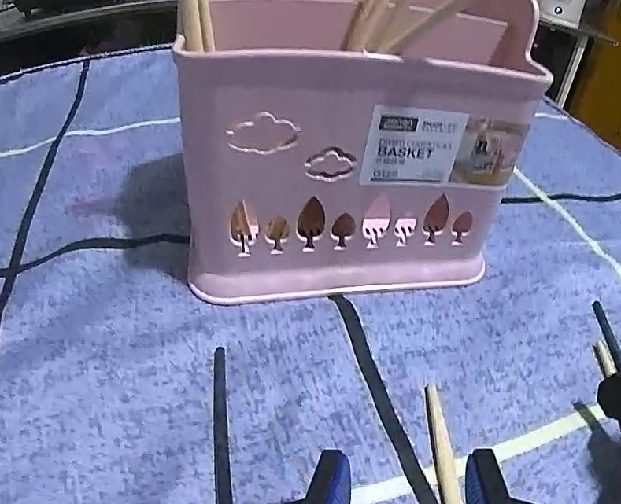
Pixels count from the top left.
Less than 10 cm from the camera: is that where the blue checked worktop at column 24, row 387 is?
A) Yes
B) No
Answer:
B
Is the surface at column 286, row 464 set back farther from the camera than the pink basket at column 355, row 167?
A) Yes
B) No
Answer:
B
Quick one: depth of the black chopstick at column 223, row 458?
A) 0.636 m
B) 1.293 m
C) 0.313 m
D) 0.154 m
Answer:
D
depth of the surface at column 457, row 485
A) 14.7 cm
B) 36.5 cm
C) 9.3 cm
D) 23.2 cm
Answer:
A
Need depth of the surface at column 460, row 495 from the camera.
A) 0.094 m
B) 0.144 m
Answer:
B
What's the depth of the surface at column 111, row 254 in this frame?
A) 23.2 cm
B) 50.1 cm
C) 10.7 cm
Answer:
A
